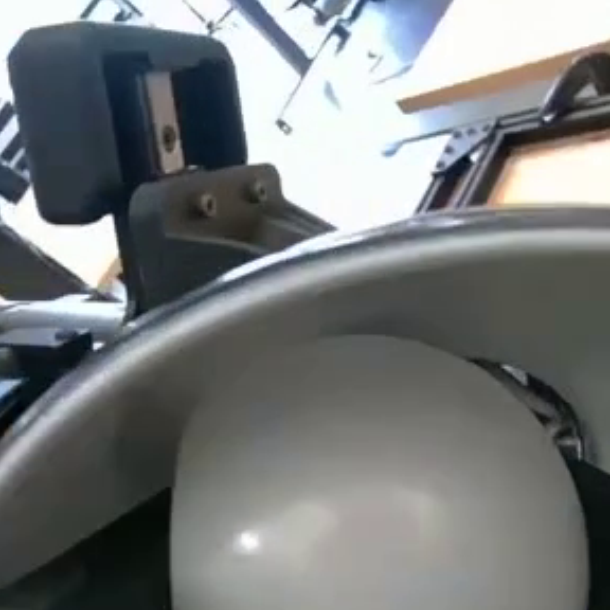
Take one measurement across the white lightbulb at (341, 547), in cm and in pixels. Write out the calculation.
True span ≈ 4.9 cm
Endpoints: (172, 547), (585, 547)
Span in pixels = 585 - 172 = 413 px
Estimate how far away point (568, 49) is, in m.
0.700
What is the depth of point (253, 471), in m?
0.078
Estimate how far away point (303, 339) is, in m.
0.086
